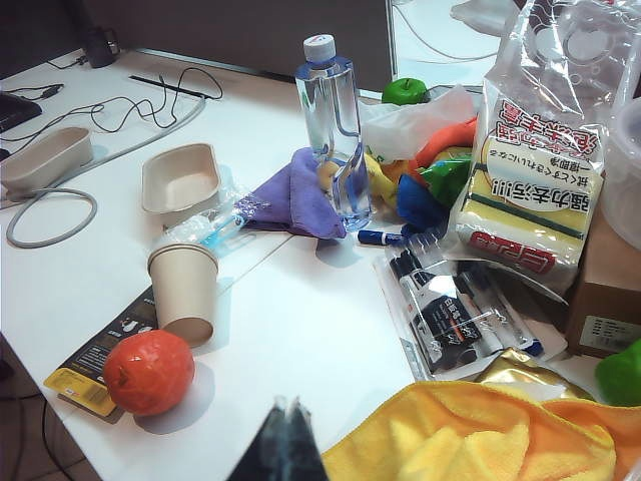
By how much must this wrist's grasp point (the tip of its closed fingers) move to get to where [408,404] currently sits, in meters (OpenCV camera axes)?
(0.067, 0.080, 0.228)

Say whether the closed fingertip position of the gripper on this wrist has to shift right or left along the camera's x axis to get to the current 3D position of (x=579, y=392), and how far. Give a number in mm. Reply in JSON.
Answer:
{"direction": "right", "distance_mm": 191}

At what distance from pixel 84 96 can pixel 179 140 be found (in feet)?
1.63

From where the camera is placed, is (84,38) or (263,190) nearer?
(263,190)

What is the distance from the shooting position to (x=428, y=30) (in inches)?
43.82

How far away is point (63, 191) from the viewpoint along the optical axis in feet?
2.69

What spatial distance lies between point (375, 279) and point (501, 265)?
0.509ft

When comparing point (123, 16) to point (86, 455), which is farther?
point (123, 16)

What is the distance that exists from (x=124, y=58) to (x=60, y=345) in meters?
1.16

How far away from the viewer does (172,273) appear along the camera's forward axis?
1.604ft

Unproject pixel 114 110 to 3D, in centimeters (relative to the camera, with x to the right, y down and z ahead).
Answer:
(-50.1, -30.4, 108.5)

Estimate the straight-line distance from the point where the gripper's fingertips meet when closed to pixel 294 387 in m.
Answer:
0.35

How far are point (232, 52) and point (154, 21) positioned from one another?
0.31 metres

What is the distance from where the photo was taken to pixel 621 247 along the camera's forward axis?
0.38 meters

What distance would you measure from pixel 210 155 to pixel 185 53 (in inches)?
25.92

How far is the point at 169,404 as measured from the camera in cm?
40.6

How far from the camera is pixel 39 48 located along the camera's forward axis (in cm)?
152.0

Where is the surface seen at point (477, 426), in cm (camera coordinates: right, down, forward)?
(9.6, 11.9, 29.1)

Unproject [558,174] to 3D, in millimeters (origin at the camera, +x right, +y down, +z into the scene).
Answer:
(204, -56, 403)

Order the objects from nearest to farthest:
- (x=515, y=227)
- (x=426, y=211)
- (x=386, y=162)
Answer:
(x=515, y=227) < (x=426, y=211) < (x=386, y=162)

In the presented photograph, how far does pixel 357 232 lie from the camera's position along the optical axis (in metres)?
0.59

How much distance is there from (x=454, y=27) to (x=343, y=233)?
80.4 centimetres

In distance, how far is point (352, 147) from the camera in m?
0.53

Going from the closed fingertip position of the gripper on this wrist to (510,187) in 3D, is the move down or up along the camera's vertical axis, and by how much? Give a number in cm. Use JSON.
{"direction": "up", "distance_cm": 8.2}

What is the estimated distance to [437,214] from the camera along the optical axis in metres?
0.52

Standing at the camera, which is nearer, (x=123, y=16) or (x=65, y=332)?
(x=65, y=332)

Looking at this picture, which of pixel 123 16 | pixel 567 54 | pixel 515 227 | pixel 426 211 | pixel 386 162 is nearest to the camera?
pixel 515 227
